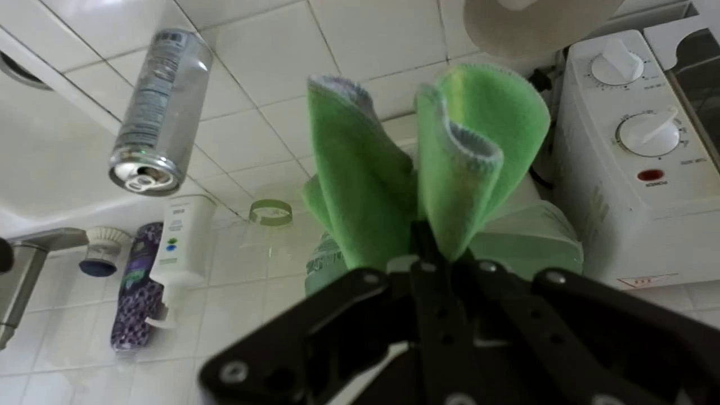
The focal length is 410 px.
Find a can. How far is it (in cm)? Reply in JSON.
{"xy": [160, 107], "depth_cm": 33.2}
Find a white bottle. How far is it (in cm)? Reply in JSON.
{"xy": [182, 241], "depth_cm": 61.2}
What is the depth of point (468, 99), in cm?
16.1
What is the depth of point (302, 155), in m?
0.570
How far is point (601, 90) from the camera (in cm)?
36.2
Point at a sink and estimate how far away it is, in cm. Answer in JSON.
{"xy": [53, 149], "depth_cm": 77.5}
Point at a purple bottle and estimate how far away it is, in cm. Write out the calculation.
Location: (137, 281)
Edges: (132, 350), (157, 222)
Apparent size = √((157 - 132)² + (350 - 222)²) = 130 px
True size ≈ 21.1 cm
Depth = focal length · true size / apparent size = 410 · 21.1 / 130 = 66.5 cm
